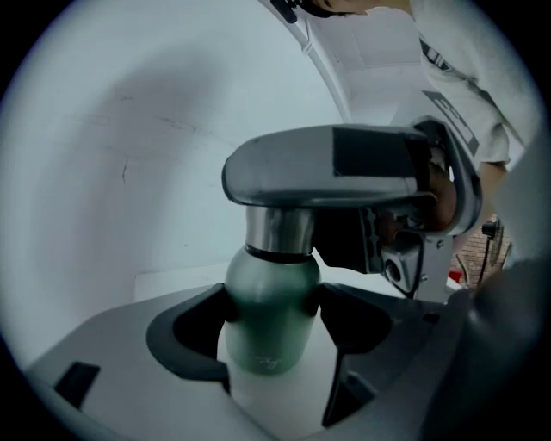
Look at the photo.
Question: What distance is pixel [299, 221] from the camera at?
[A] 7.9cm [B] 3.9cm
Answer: [A]

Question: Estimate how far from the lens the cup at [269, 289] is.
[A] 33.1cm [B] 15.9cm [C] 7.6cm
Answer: [C]

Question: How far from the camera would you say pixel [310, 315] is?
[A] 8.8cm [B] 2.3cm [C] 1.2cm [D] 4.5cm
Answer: [A]

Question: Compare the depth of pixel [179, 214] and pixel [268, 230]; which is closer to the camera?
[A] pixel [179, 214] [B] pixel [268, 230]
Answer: [B]

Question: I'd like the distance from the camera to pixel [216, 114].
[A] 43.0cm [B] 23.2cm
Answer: [B]

